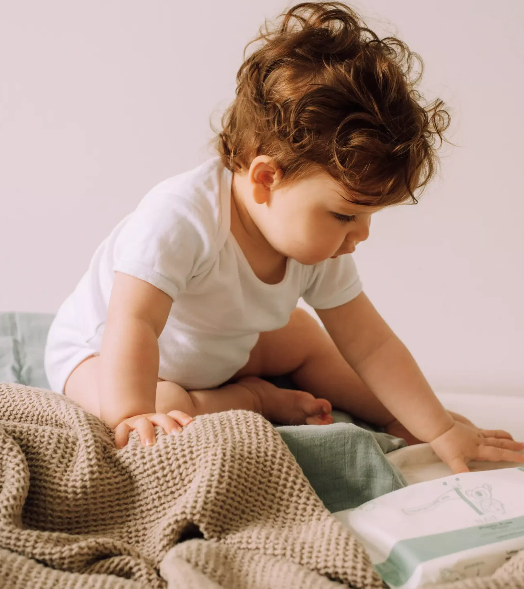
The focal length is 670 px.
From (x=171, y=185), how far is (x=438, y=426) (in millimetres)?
479

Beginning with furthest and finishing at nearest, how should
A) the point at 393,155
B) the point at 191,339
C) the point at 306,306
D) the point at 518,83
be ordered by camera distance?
the point at 306,306 → the point at 518,83 → the point at 191,339 → the point at 393,155

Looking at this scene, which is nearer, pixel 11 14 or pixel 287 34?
pixel 287 34

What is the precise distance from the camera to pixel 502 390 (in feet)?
4.88

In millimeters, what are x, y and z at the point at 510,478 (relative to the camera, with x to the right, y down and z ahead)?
(252, 186, 670)

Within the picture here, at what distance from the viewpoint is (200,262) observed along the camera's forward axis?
86 cm

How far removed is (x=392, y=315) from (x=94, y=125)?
2.89 feet

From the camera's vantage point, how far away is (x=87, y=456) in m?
0.56

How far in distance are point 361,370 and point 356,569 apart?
53 cm

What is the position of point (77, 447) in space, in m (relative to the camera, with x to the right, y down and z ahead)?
(-0.16, 0.13, 0.58)

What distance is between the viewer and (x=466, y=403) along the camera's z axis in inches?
46.8

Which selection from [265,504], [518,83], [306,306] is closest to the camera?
[265,504]

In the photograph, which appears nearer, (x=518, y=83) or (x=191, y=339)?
(x=191, y=339)

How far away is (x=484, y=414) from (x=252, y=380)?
0.41 meters

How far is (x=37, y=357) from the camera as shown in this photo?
45.4 inches

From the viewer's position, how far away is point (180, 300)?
0.92 meters

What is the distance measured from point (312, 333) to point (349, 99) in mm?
456

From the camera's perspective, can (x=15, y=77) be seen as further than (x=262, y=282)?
Yes

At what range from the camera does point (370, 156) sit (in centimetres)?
77

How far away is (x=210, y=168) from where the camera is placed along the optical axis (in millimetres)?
915

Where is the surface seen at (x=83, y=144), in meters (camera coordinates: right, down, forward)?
(-0.45, -0.38, 1.68)

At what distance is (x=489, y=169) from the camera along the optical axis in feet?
5.04

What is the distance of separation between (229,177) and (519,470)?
518 mm
